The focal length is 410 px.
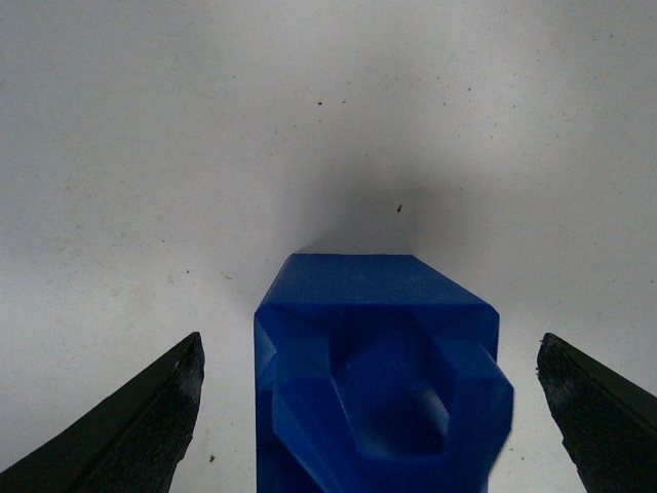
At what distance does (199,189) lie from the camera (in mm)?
139

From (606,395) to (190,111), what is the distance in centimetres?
13.7

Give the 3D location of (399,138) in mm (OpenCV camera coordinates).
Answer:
(24, -39, 139)

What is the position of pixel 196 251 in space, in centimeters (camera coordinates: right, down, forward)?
(-4.6, 0.0, 14.1)

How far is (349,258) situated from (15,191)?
0.380 feet

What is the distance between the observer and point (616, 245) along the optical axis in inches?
5.70

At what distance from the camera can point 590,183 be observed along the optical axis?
0.142m

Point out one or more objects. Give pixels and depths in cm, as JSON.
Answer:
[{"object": "speckled white counter", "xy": [155, 153], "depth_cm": 13.7}]

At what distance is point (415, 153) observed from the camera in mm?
139

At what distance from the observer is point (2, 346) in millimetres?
144

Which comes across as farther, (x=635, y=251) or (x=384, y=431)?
(x=635, y=251)

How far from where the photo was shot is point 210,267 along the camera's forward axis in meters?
0.142

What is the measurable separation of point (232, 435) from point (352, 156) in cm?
10.9

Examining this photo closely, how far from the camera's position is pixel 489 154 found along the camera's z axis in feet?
0.460

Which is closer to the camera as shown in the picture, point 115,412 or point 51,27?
point 115,412

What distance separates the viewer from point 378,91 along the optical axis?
13.7 cm

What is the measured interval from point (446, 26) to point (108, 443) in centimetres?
14.7
